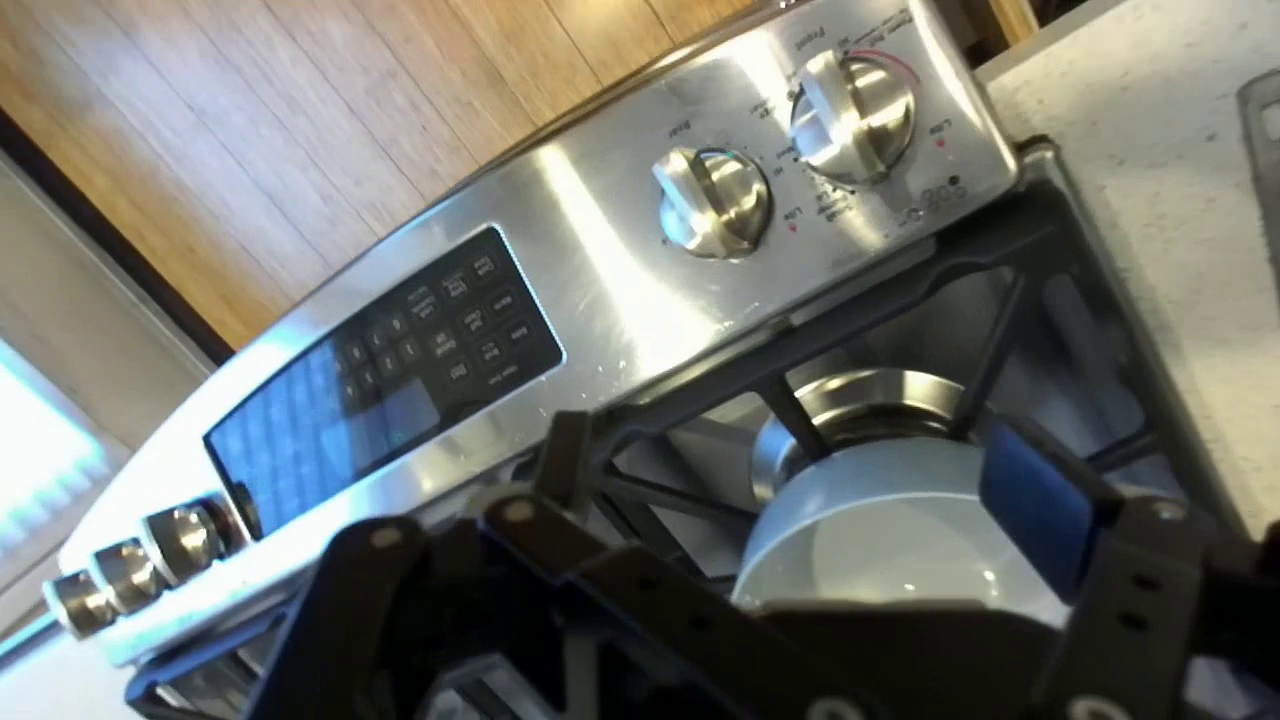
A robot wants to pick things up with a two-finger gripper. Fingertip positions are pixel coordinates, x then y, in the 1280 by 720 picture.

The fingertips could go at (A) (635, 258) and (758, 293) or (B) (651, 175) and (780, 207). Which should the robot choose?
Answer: B

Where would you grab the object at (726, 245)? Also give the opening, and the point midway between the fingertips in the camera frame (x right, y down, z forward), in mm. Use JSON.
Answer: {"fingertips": [[689, 130], [756, 264]], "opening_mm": 68, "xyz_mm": [36, -76, 335]}

